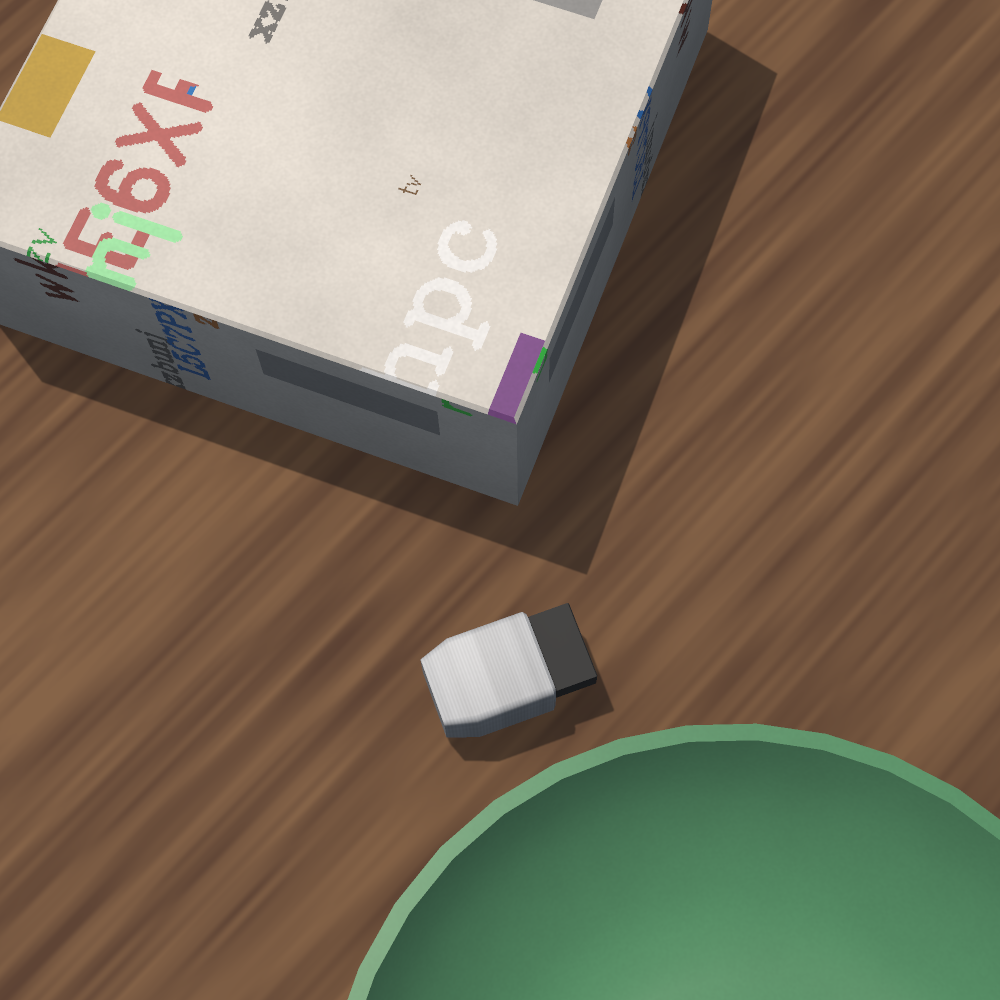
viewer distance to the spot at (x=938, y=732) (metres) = 0.36
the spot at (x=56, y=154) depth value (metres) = 0.36
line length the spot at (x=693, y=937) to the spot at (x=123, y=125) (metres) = 0.19
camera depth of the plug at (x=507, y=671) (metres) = 0.35
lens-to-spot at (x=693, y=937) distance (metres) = 0.35
